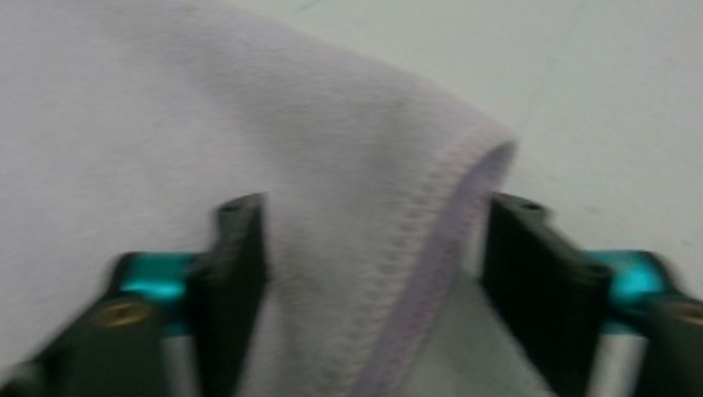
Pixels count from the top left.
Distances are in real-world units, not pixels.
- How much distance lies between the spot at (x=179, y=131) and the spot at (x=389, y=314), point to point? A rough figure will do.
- About 82mm
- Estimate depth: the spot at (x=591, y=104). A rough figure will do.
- About 129mm
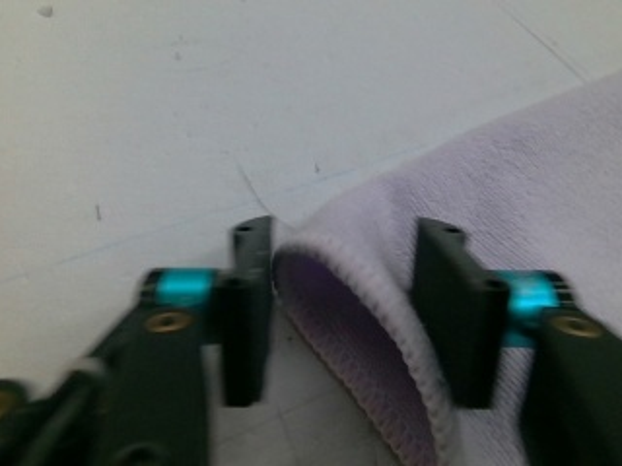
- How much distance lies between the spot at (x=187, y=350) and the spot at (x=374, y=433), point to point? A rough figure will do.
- About 43mm
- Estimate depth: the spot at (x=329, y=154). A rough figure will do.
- About 138mm
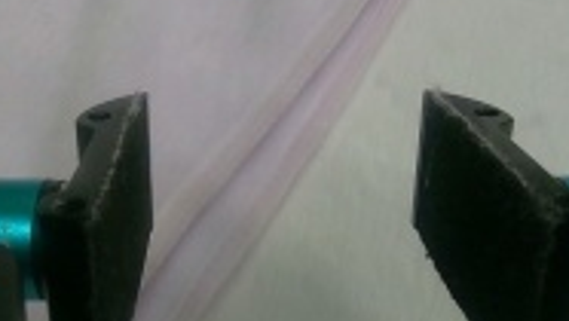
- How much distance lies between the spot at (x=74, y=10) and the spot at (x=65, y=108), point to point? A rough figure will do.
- About 33mm
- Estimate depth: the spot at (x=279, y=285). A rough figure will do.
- About 139mm
